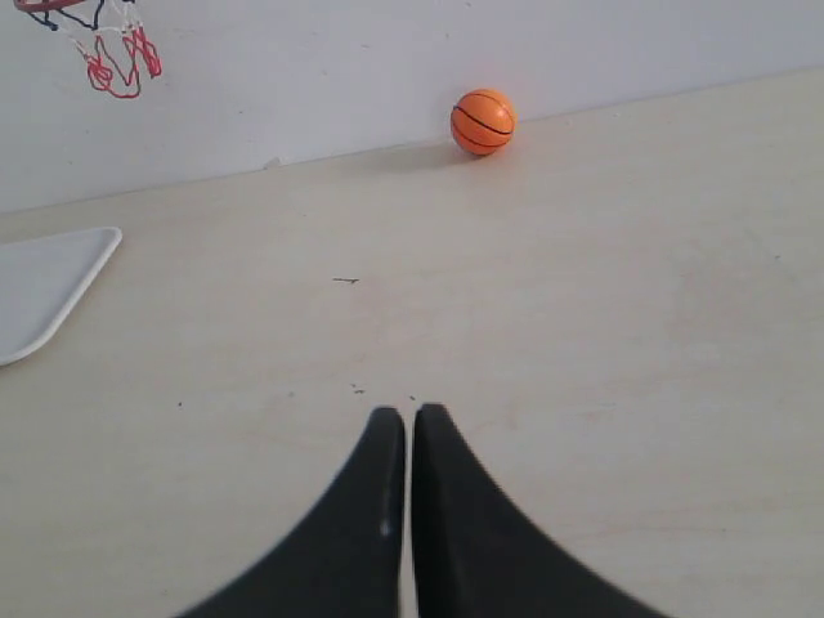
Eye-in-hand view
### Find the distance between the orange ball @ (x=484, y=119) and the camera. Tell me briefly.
I'd estimate 58.2cm.

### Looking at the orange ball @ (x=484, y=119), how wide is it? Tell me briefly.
Around 6.0cm, I'd say.

